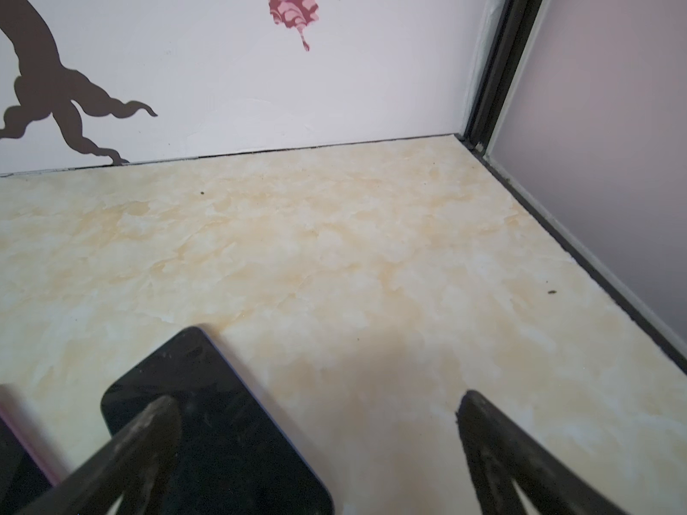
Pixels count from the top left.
If I'm looking through this camera, how far away is pixel (292, 464)?
1: 151 cm
2: 34 cm
3: 71 cm
4: 16 cm
4
Do you think pixel (74, 330) or pixel (125, 255) is closer to the camera?
1: pixel (74, 330)
2: pixel (125, 255)
1
Depth to pixel (156, 216), please.
1: 19 cm
2: 30 cm
3: 48 cm
2
Taking 12 cm as the threshold, is pixel (345, 417) beyond it from the camera?
1: Yes
2: No
1
